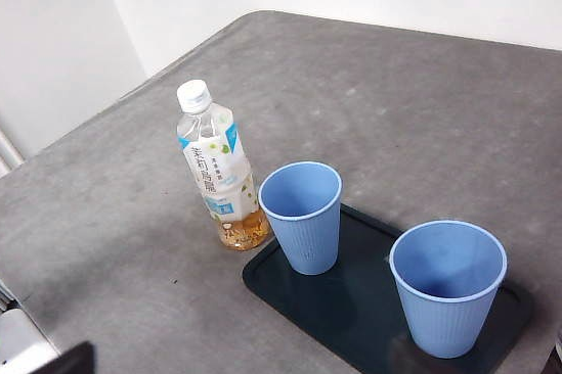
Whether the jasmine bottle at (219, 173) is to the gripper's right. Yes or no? no
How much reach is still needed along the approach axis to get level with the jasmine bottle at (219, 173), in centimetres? 37.0
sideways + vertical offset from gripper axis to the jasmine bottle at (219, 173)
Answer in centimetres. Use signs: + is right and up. [-2.4, -3.3]
